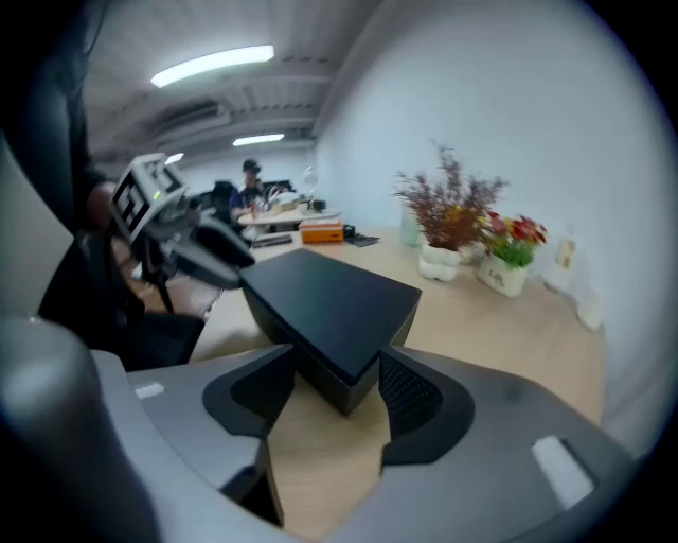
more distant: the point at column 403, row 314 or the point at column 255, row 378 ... the point at column 403, row 314
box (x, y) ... column 327, row 297
